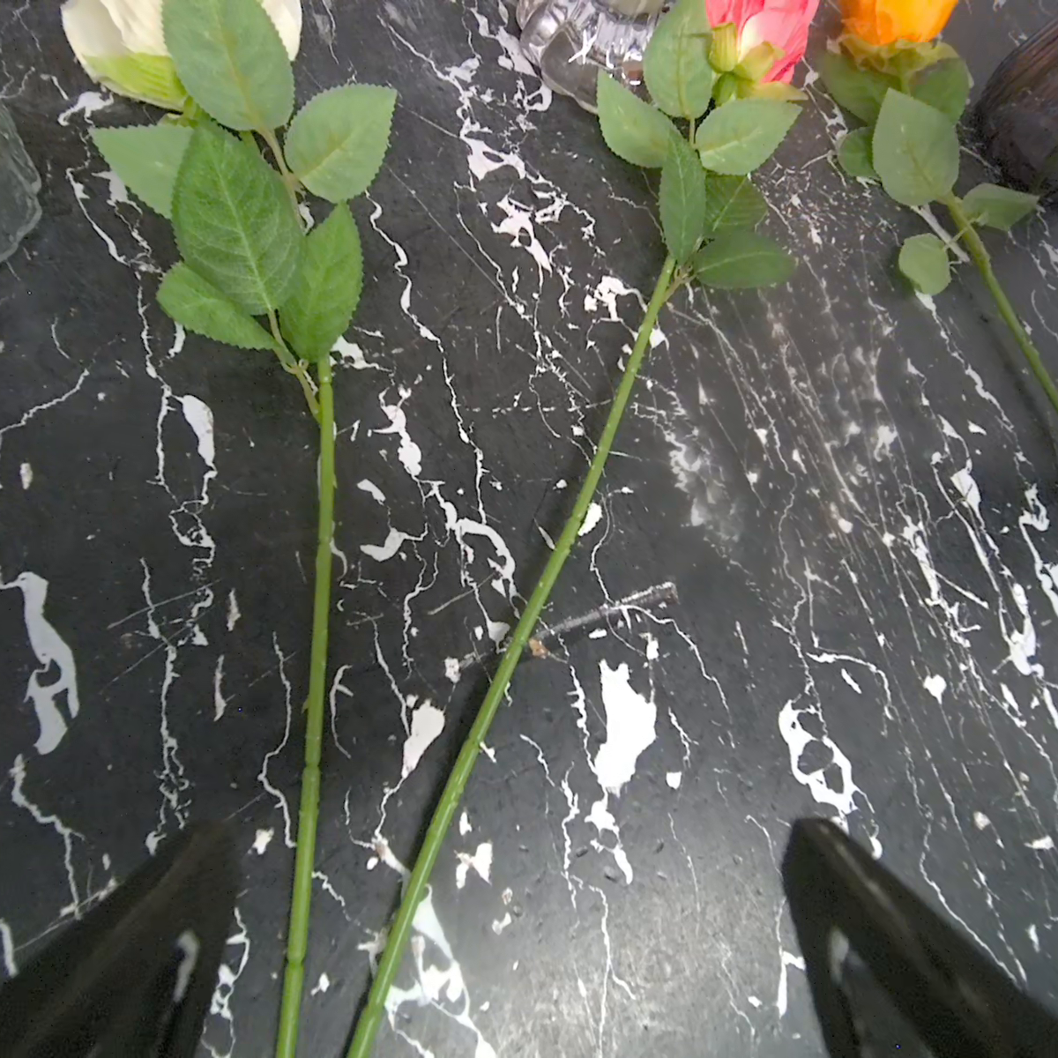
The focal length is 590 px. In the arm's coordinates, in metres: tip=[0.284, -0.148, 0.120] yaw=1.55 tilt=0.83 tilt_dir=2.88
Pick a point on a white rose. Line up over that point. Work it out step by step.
White rose: at (126, 68)
Where the gripper would land: (431, 791)
Gap right in the image ≈ -0.127 m
Gap up in the image ≈ 0.235 m
Image right, in the arm's axes = (cos(yaw), sin(yaw)) = (cos(1.55), sin(1.55)) = (0.021, 1.000)
Image up, in the arm's axes = (-sin(yaw), cos(yaw)) = (-1.000, 0.021)
Move = gap right * image right + gap up * image up = -0.127 * (0.021, 1.000) + 0.235 * (-1.000, 0.021) = (-0.238, -0.122) m
Goal = tip + move = (0.284, -0.148) + (-0.238, -0.122) = (0.046, -0.270) m
Length of the move = sqrt((-0.238)^2 + (-0.122)^2) = 0.267 m
Lined up before the move (within 0.02 m)? 0.267 >= 0.02, so no
